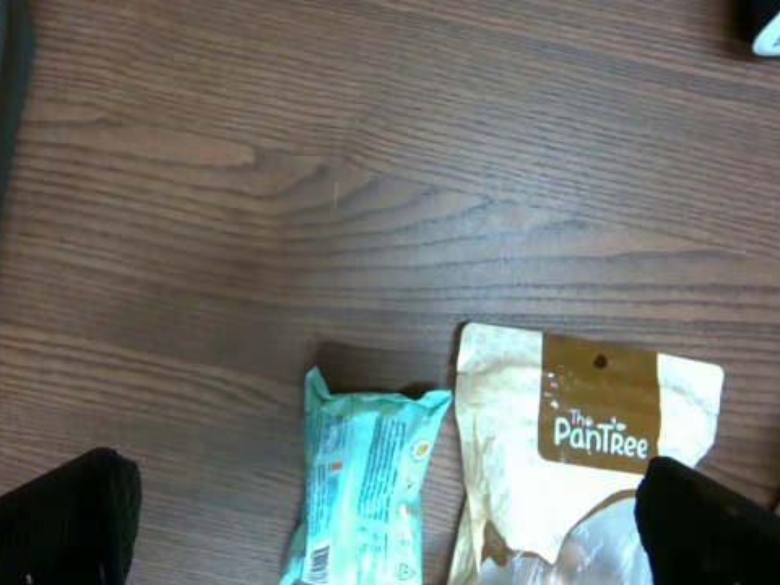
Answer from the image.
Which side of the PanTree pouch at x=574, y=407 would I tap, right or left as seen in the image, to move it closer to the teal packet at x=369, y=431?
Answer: right
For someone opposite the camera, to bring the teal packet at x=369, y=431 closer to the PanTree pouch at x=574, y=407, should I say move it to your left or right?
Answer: left
